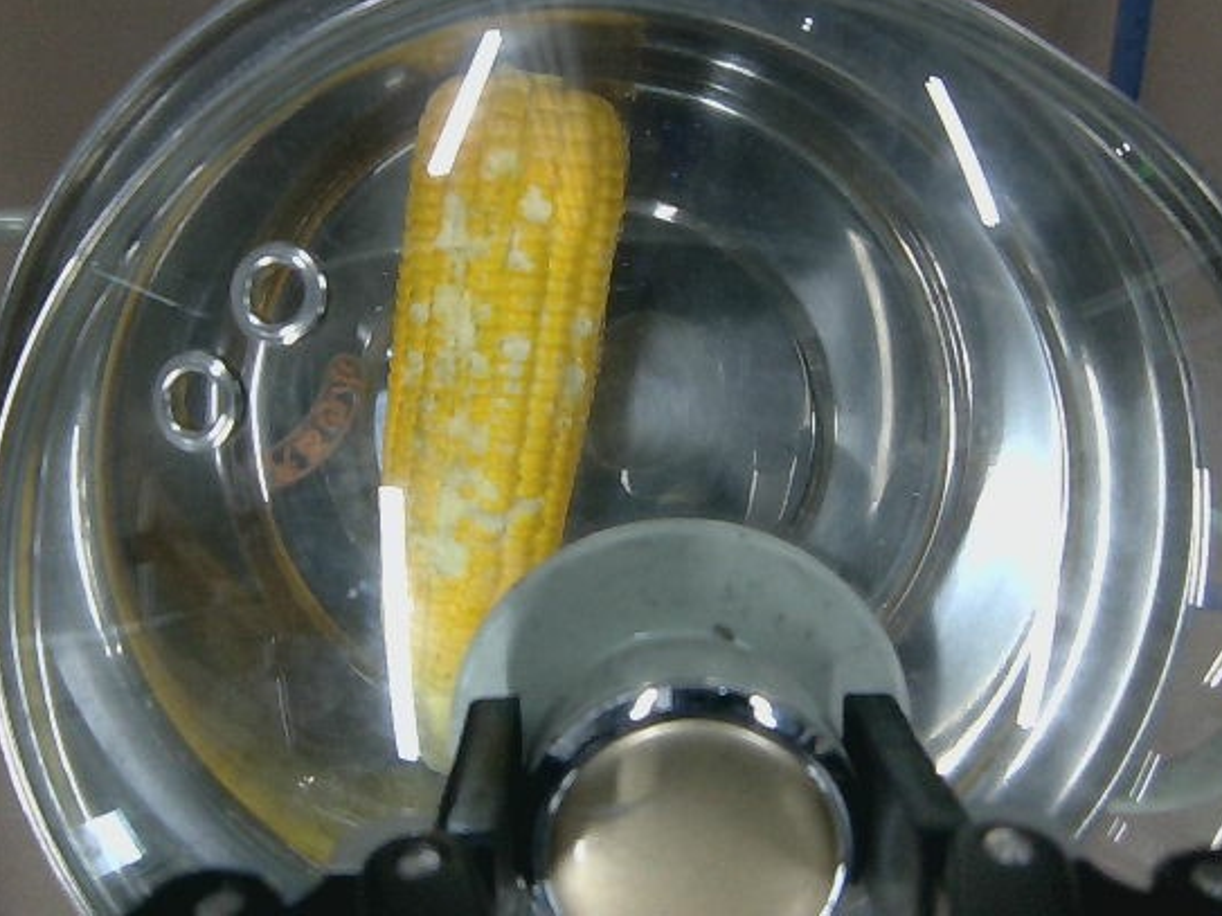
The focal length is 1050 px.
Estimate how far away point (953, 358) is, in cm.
25.0
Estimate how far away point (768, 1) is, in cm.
19.6
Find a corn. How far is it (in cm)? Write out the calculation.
Position in the image: (511, 235)
Endpoints: (431, 761), (534, 76)
Span in the image = √((534 - 431)² + (761 - 76)²) = 693 px
Actual span ≈ 16.2 cm
Depth = focal length × actual span / span in the image = 1050 × 16.2 / 693 = 24.5 cm
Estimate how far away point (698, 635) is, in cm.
14.8
